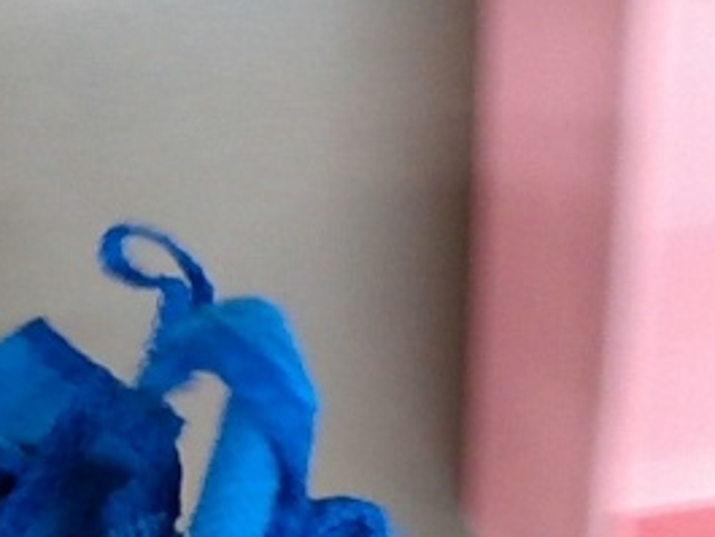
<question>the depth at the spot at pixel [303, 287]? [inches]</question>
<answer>14.0</answer>
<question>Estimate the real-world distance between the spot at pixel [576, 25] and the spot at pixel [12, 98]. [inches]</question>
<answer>6.3</answer>
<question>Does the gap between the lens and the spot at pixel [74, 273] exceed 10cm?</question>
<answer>yes</answer>
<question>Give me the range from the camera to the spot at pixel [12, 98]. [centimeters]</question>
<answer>30.5</answer>
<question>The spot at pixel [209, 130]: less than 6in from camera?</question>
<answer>no</answer>
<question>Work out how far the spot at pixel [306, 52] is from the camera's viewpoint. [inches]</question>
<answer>13.1</answer>
